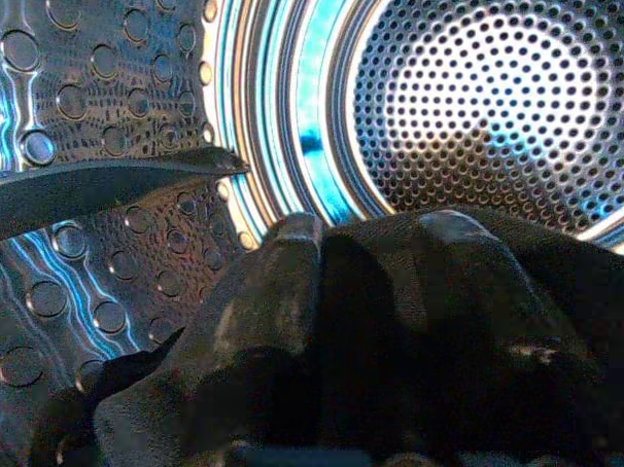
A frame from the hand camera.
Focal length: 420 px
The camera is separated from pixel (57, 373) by 9.7 in.
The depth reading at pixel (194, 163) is 17.1 in.
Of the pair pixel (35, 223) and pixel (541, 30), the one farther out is pixel (541, 30).
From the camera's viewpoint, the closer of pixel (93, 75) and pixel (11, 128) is pixel (11, 128).
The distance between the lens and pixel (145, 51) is 15.1 in.
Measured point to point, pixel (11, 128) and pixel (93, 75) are 3.5 in apart.
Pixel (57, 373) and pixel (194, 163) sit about 9.7 in from each other.
